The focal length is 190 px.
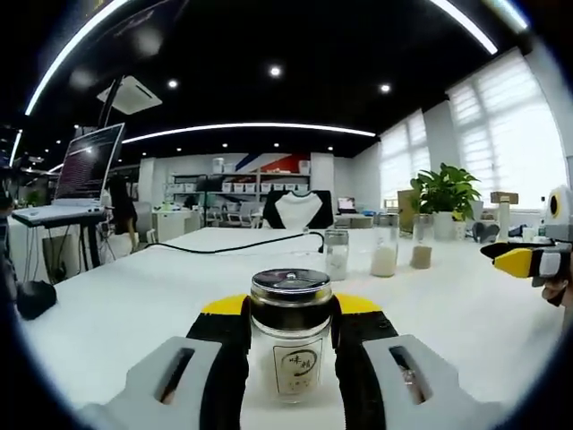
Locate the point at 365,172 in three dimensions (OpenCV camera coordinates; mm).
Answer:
(1986, -1102, 4756)

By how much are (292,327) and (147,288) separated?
0.899 ft

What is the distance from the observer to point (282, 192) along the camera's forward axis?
133.3 cm

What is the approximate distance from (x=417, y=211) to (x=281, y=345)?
0.880 metres

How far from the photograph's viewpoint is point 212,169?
4.952 meters

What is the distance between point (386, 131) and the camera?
3589mm

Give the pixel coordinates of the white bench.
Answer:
(133,304)

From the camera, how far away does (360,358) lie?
4.9 centimetres

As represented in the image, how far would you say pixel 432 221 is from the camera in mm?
332

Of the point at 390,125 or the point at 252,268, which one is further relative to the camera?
the point at 390,125

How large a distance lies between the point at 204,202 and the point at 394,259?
3.643 metres

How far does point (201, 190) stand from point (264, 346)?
12.910 feet

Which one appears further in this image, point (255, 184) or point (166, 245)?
point (255, 184)

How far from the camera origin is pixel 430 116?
7.067ft

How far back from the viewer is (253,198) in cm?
501.3

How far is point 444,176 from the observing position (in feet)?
2.273

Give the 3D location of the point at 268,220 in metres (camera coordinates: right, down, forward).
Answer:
(-0.163, 0.051, 1.254)

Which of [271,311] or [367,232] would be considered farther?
[367,232]

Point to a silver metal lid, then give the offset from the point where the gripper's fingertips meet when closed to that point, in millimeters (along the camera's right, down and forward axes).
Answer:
[290, 283], offset (2, -14, -32)
